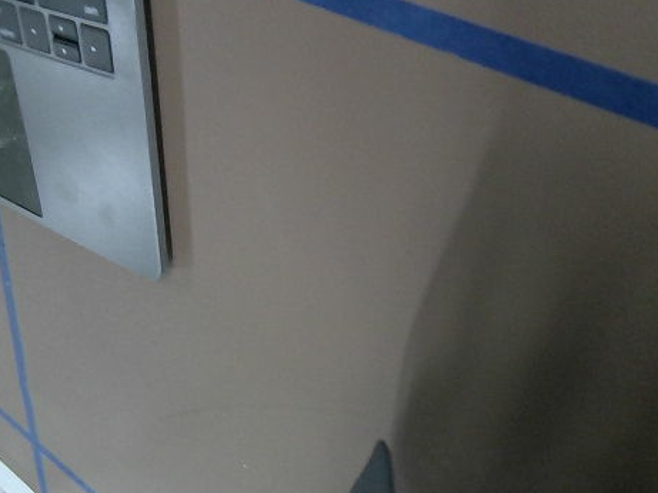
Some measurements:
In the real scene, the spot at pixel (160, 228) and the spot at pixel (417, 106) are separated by 14 cm, point to point.
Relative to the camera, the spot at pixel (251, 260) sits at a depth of 27 cm.
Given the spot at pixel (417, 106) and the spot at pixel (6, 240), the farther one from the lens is the spot at pixel (6, 240).
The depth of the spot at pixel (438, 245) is 21 cm.
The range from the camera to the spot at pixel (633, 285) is 18 cm.
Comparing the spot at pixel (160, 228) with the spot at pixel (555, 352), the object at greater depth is the spot at pixel (160, 228).
